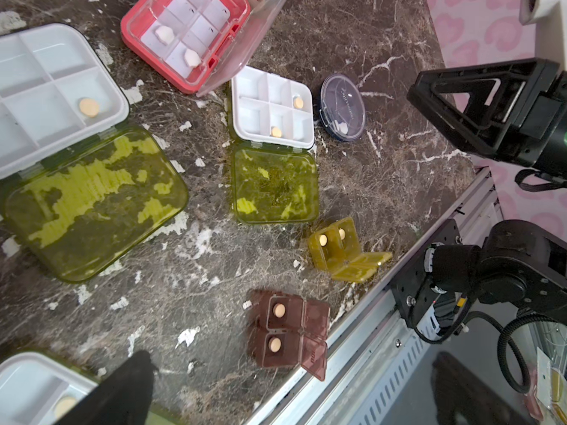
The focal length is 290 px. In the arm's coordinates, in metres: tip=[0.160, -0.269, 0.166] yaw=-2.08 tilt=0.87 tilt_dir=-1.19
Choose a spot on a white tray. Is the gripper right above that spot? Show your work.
White tray: at (25, 76)
Where the gripper would land: (166, 304)
Error right in the image ≈ -0.094 m
Error up in the image ≈ 0.133 m
Image right, in the arm's axes = (cos(yaw), sin(yaw)) = (cos(-2.08), sin(-2.08)) = (-0.487, -0.873)
Image up, in the arm's axes = (-sin(yaw), cos(yaw)) = (0.873, -0.487)
Move = error right × image right + error up × image up = -0.094 × (-0.487, -0.873) + 0.133 × (0.873, -0.487) = (0.162, 0.017) m
New position = tip + move = (0.160, -0.269) + (0.162, 0.017) = (0.322, -0.252) m
Length of the move = √(0.162² + 0.017²) = 0.163 m
Lined up (within 0.02 m)? 0.163 ≥ 0.02, so no
